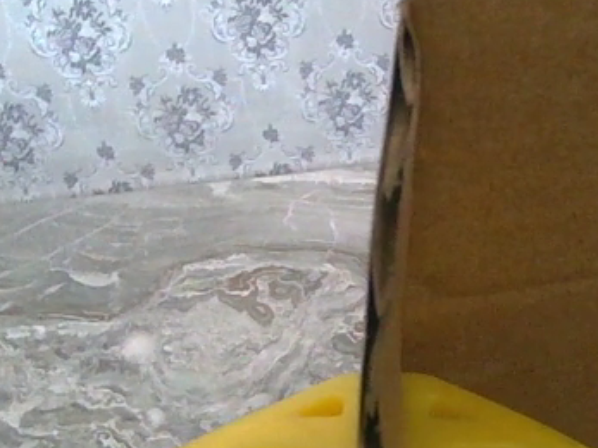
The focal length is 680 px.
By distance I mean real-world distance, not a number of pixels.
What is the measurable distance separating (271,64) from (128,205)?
0.14m

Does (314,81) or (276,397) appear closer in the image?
(276,397)

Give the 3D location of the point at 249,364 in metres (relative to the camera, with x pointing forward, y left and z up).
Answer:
(0.302, 0.021, -0.060)

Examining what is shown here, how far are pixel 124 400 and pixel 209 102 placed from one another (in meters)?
0.25

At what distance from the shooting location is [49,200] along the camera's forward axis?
0.46m

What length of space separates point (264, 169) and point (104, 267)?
16.3 centimetres

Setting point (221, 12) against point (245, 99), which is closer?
point (221, 12)

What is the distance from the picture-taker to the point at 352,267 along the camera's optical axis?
360mm

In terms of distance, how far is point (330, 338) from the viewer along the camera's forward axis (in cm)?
31.2

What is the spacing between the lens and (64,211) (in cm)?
44.8

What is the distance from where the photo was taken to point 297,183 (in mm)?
453

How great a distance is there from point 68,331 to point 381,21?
0.931 feet

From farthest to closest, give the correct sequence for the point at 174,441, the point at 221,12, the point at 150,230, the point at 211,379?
1. the point at 221,12
2. the point at 150,230
3. the point at 211,379
4. the point at 174,441

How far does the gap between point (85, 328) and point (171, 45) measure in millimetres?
209

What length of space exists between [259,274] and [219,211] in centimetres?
8.1

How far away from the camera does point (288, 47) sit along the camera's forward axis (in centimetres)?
46.6

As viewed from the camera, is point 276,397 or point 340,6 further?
point 340,6

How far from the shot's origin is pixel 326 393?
0.09 m

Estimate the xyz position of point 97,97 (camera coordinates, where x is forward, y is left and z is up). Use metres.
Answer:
(0.471, 0.136, 0.087)

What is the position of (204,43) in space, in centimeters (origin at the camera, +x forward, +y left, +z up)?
(46.0, 6.4, 12.3)

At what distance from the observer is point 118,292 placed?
0.36 meters

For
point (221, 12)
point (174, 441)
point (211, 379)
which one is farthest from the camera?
point (221, 12)

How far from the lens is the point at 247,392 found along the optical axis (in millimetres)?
287
